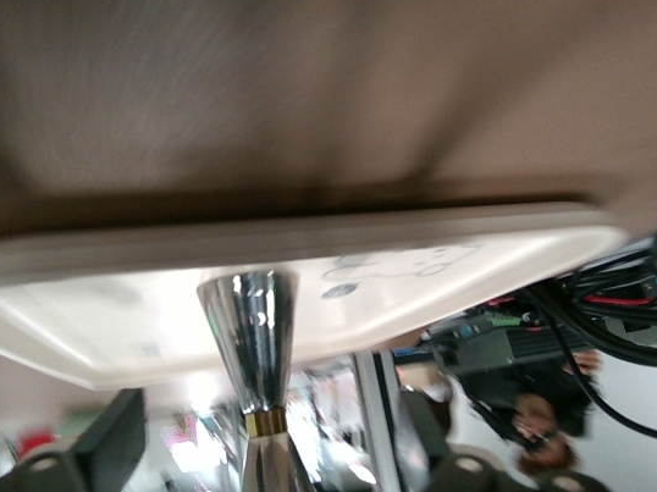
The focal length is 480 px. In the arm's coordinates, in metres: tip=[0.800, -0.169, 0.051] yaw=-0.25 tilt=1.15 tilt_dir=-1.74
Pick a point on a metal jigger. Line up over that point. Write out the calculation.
Metal jigger: pixel (249, 305)
Spot straight below the gripper: (270, 422)
Gap right in the picture ≈ -0.001 m
Gap up in the picture ≈ 0.006 m
Picture right, in the arm's axes = (cos(yaw), sin(yaw)) = (cos(-0.25), sin(-0.25)) = (0.969, -0.247)
Picture up, in the arm's axes = (-sin(yaw), cos(yaw)) = (0.247, 0.969)
Move = gap right × picture right + gap up × picture up = -0.001 × (0.969, -0.247) + 0.006 × (0.247, 0.969) = (0.001, 0.006) m
New position = tip + move = (0.800, -0.169) + (0.001, 0.006) = (0.801, -0.163) m
Distance to move = √(0.001² + 0.006²) = 0.006 m
Lined up before moving (within 0.02 m)? 0.006 < 0.02, so yes
